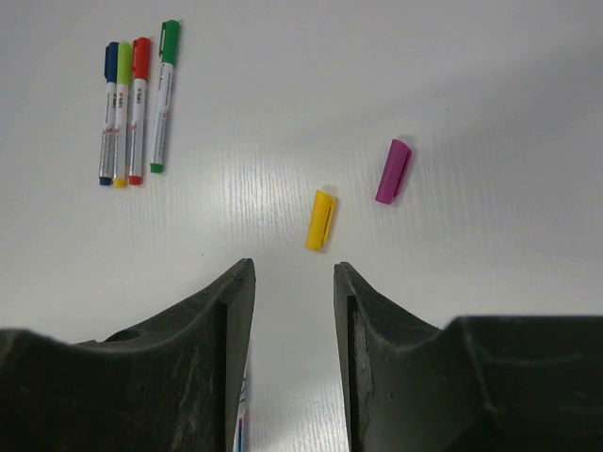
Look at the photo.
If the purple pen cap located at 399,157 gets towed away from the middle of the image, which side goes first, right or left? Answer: right
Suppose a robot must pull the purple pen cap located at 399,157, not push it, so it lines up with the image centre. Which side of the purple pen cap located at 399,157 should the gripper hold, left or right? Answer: left
